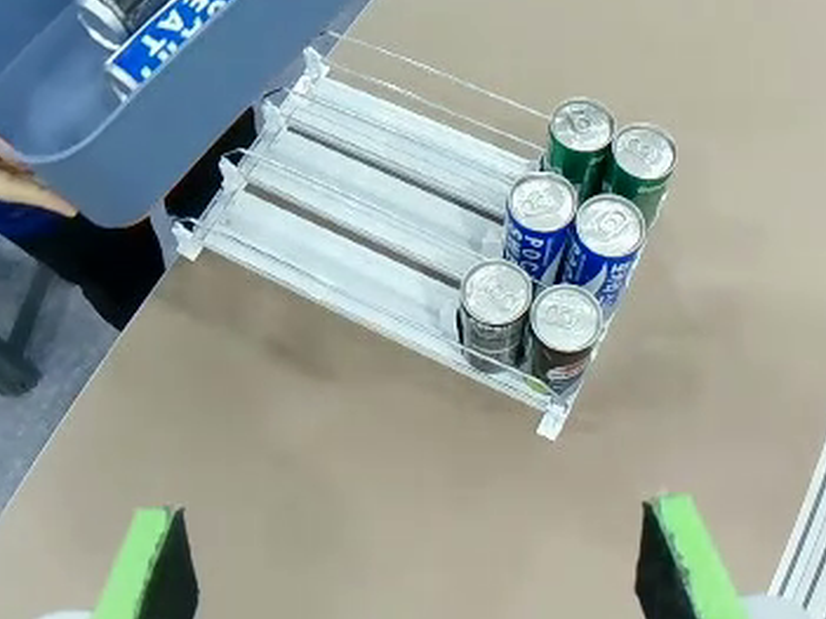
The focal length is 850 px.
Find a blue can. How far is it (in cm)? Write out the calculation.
Pixel: (542, 201)
Endpoints: (506, 218), (567, 234)
Size in pixels = sqrt((567 - 506)^2 + (234 - 218)^2) = 63 px
True size ≈ 4.6 cm
Distance = focal length * true size / size in pixels = 850 * 4.6 / 63 = 62.1 cm
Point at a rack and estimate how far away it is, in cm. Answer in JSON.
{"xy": [363, 201], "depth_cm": 77.5}
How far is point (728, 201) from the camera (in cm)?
77.1
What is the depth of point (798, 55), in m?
0.85
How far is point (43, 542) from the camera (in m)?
0.65
